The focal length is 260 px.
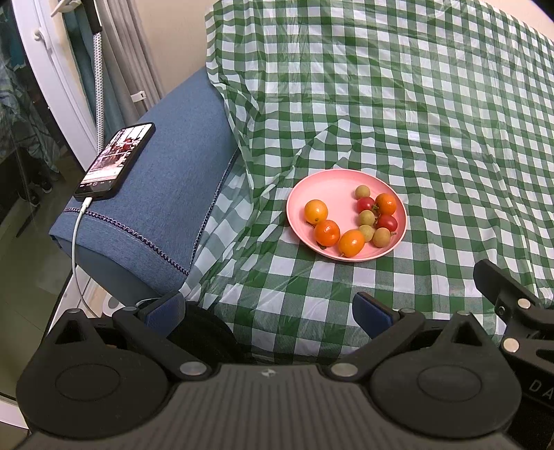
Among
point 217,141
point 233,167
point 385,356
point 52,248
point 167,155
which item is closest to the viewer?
point 385,356

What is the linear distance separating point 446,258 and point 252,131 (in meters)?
0.47

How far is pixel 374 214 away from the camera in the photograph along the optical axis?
383 mm

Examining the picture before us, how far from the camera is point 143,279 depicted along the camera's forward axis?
261 mm

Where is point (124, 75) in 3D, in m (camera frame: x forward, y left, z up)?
(0.628, 0.477, 0.506)

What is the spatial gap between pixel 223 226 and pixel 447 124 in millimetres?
595

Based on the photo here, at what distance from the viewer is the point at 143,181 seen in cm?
29.6

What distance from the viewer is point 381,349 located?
66mm

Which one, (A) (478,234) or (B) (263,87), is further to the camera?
(B) (263,87)

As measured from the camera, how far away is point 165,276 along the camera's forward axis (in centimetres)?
28.4

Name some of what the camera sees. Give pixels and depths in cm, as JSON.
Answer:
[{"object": "blue armrest", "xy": [166, 166], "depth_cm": 32.4}, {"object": "pink plate", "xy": [332, 183], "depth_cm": 45.7}, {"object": "phone", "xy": [115, 160], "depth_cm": 29.6}, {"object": "green checked cloth", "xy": [415, 121], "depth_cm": 53.7}]

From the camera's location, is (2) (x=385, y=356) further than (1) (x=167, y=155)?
No

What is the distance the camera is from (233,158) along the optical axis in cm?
48.9

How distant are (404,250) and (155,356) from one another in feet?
1.27

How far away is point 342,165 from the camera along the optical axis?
50.0cm

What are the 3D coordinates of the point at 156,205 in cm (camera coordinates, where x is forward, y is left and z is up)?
(29.2, 13.8, 3.1)

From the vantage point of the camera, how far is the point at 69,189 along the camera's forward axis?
998 mm

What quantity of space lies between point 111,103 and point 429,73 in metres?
0.96
